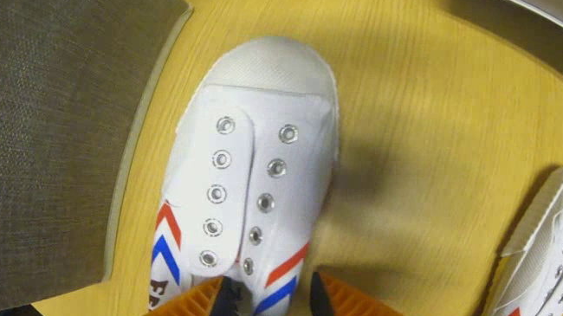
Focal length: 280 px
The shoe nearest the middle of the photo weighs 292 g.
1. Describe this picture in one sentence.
A white canvas shoe with red and blue stripes and no laces sits on a wood-grain surface by orange-tipped gripper fingers, with part of a similar shoe at the right edge and a dark grey woven-looking object on the left.
2. What's the distance from my viewpoint to the table at (403, 102)?
19.2 cm
3. Nearer to camera: point (268, 293), or point (100, 158)?
point (268, 293)
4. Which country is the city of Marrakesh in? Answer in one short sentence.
Marrakesh is in Morocco.
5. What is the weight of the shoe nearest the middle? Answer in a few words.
292 g
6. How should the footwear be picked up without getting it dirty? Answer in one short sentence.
Grip it gently with clean fingers, since the light fabric would show marks easily.
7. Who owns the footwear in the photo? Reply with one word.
Unknown
